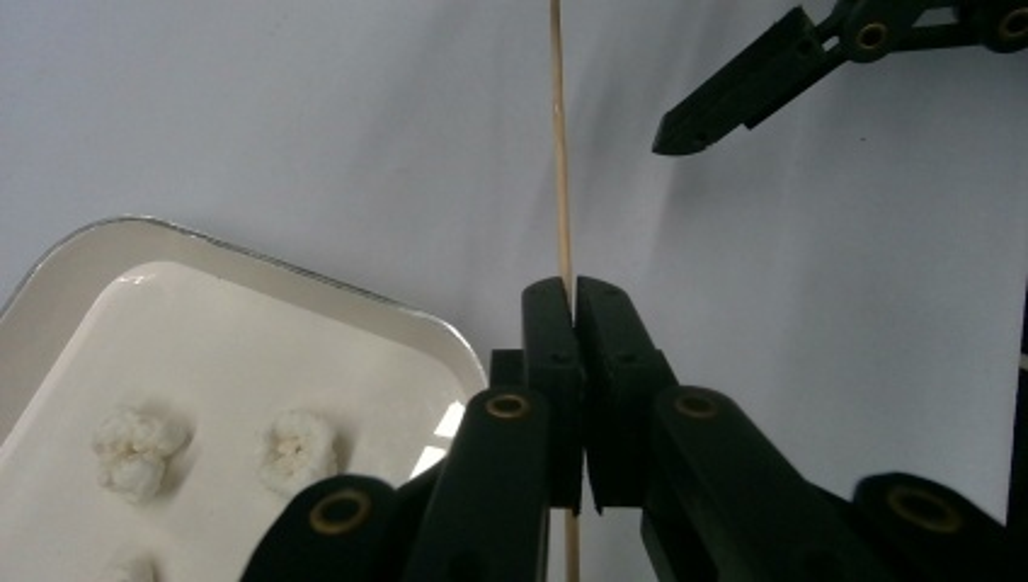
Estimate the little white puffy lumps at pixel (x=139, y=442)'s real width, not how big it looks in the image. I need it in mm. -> 22 millimeters.
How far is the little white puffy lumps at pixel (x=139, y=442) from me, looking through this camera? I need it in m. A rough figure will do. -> 0.14 meters.
